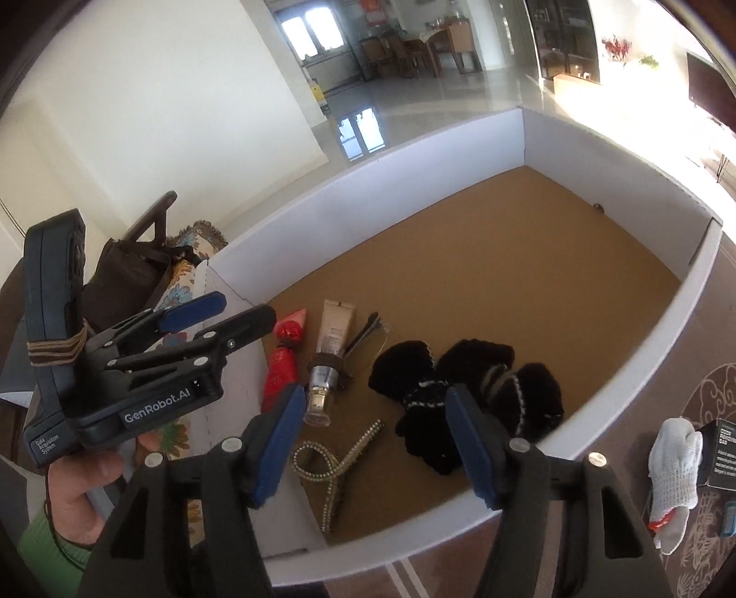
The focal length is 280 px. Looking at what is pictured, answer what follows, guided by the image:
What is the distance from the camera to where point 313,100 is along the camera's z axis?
254.1 centimetres

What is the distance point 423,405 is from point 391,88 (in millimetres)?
4343

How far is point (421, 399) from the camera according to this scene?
0.17m

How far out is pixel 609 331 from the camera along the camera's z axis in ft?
0.59

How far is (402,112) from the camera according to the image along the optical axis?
2.28 meters

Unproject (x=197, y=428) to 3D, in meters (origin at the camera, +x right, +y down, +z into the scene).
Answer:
(-0.111, 0.072, 0.143)

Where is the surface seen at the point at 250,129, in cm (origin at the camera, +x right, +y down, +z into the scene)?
(-78.8, -119.5, 142.0)

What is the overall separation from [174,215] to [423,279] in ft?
6.60

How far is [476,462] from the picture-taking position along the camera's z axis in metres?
0.08

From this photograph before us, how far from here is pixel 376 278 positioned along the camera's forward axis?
29.7cm

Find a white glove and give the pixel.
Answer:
(674,465)

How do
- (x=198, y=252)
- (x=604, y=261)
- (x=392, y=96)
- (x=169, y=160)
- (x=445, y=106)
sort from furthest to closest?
(x=392, y=96) → (x=445, y=106) → (x=169, y=160) → (x=198, y=252) → (x=604, y=261)

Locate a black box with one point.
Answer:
(720, 453)

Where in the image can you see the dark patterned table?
(709, 391)

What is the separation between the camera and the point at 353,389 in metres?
0.23

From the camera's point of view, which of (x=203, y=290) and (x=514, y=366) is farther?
(x=203, y=290)

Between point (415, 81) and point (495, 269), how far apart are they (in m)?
4.28

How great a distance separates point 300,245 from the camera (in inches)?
11.78

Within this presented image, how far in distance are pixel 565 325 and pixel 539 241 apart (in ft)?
0.34

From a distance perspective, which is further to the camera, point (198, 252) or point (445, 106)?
point (445, 106)
